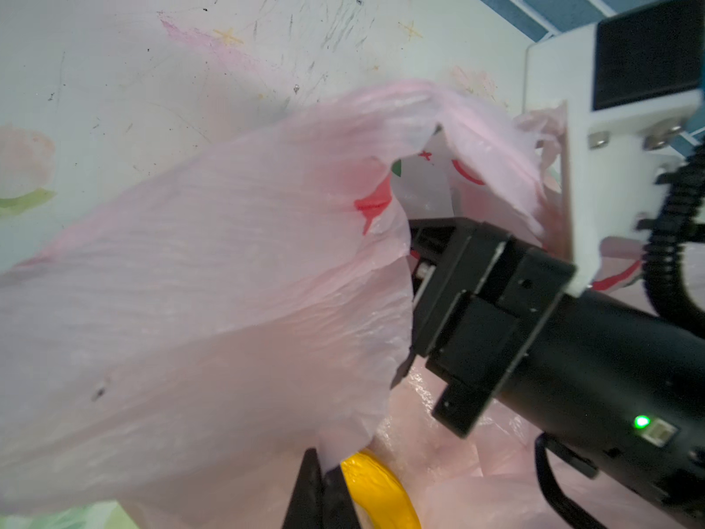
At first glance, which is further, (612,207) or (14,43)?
(14,43)

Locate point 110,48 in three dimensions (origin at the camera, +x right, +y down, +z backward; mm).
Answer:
(-171, -142, -200)

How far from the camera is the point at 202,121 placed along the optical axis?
0.215 meters

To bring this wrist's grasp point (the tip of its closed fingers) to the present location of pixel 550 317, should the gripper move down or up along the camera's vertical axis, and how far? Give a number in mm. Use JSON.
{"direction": "up", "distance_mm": 41}

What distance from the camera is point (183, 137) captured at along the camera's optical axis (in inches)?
8.12

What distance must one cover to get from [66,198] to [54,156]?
27 millimetres

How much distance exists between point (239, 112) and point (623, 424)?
265mm

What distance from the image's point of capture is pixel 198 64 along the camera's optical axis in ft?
0.740

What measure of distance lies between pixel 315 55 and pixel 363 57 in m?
0.052

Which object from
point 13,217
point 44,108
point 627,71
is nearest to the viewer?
point 627,71

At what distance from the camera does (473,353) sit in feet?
0.309

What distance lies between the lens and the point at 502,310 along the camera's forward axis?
92 mm

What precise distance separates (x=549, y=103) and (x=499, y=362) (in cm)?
7.3

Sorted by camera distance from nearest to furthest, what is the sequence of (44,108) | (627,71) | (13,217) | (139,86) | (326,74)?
(627,71) → (13,217) → (44,108) → (139,86) → (326,74)

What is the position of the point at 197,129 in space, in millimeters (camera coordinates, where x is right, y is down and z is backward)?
(-115, -92, -212)

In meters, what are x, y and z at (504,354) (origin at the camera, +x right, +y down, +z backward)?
(0.044, 0.025, -0.091)

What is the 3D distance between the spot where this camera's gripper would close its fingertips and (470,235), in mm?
81

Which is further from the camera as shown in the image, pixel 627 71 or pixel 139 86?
pixel 139 86

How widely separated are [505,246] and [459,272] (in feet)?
0.048

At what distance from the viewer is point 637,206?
107 millimetres

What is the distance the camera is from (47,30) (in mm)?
185

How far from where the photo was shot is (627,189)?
0.107 meters

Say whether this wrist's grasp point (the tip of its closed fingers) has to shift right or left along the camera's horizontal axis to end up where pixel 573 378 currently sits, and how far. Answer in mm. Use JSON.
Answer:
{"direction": "right", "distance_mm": 76}

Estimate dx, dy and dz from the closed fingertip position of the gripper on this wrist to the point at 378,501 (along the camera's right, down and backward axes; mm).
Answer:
(27, 83, -90)

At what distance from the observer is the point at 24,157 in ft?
0.530

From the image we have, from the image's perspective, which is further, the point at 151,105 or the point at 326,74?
the point at 326,74

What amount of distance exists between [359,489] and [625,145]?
200 millimetres
